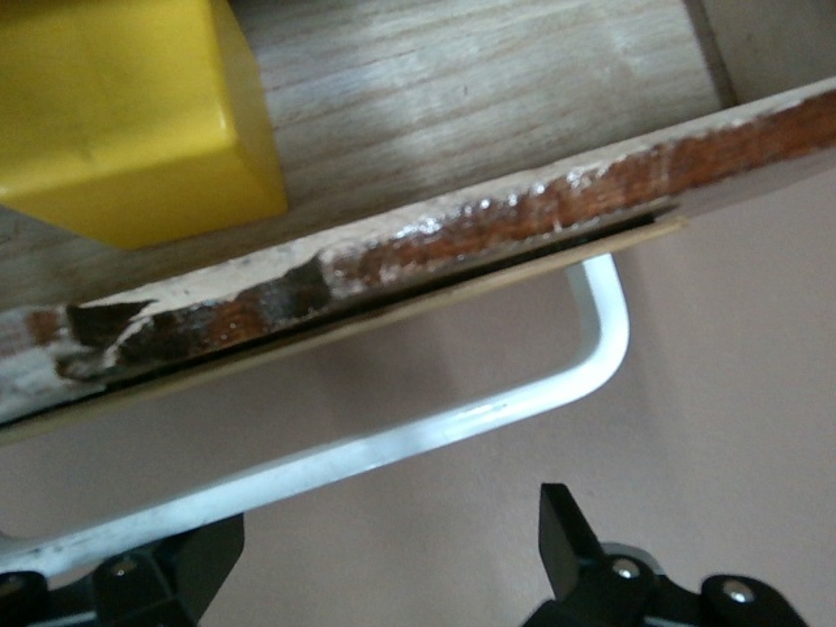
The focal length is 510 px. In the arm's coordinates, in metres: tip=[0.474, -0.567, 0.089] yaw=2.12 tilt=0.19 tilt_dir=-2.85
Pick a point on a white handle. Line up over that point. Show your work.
White handle: pixel (393, 446)
Going straight down, the gripper lands at: (394, 457)
Error right in the image ≈ 0.002 m
Error up in the image ≈ 0.027 m
Image right, in the arm's axes = (cos(yaw), sin(yaw)) = (cos(2.12), sin(2.12)) = (-0.522, 0.853)
Image up, in the arm's axes = (-sin(yaw), cos(yaw)) = (-0.853, -0.522)
Move = error right × image right + error up × image up = 0.002 × (-0.522, 0.853) + 0.027 × (-0.853, -0.522) = (-0.024, -0.012) m
New position = tip + move = (0.474, -0.567) + (-0.024, -0.012) = (0.450, -0.579) m
Length of the move = √((-0.024)² + (-0.012)²) = 0.027 m
Already lined up (within 0.02 m)? 0.027 ≥ 0.02, so no
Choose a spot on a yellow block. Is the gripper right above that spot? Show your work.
Yellow block: pixel (124, 118)
Going straight down, the gripper lands at: (394, 457)
Error right in the image ≈ -0.072 m
Error up in the image ≈ 0.117 m
Image right, in the arm's axes = (cos(yaw), sin(yaw)) = (cos(2.12), sin(2.12)) = (-0.522, 0.853)
Image up, in the arm's axes = (-sin(yaw), cos(yaw)) = (-0.853, -0.522)
Move = error right × image right + error up × image up = -0.072 × (-0.522, 0.853) + 0.117 × (-0.853, -0.522) = (-0.062, -0.122) m
New position = tip + move = (0.474, -0.567) + (-0.062, -0.122) = (0.412, -0.689) m
Length of the move = √((-0.062)² + (-0.122)²) = 0.137 m
Lined up (within 0.02 m)? 0.137 ≥ 0.02, so no
